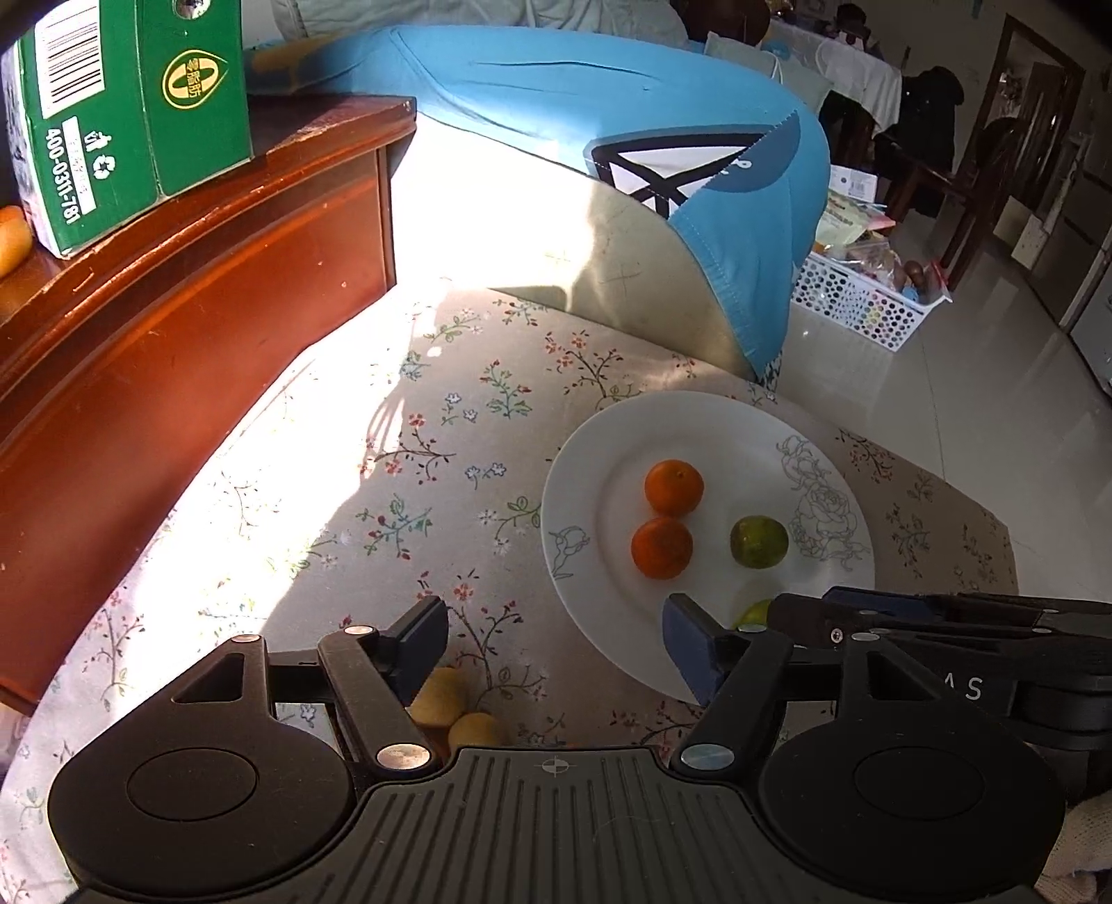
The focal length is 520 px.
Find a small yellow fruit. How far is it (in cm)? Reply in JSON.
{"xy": [477, 729], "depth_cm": 19.7}
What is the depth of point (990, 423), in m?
0.993
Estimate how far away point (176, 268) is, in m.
0.205
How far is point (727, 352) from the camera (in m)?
0.359
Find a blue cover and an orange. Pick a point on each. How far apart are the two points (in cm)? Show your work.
Blue cover: at (546, 92), depth: about 26.8 cm
Orange: at (661, 544), depth: about 25.3 cm
Gap across the image: about 28.9 cm
Depth gap = 26.8 - 25.3 = 1.5 cm
Straight-line distance = sqrt(gap across the image^2 + depth gap^2) = sqrt(28.9^2 + 1.5^2) = 28.9 cm
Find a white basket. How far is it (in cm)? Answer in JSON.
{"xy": [828, 287], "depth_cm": 103.8}
